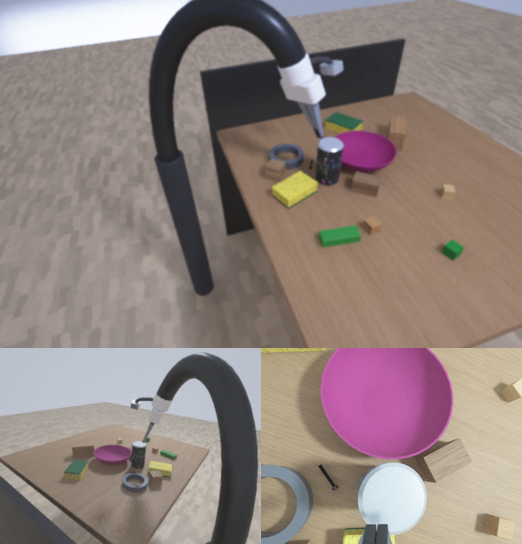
* **excess range of the bolt at 328,477 relative to the can at 392,497:** 10.1 centimeters.
* **camera-to-block at 443,460 distance:** 27.0 centimeters.
* **distance from camera to the bowl at 387,399:** 30.5 centimeters.
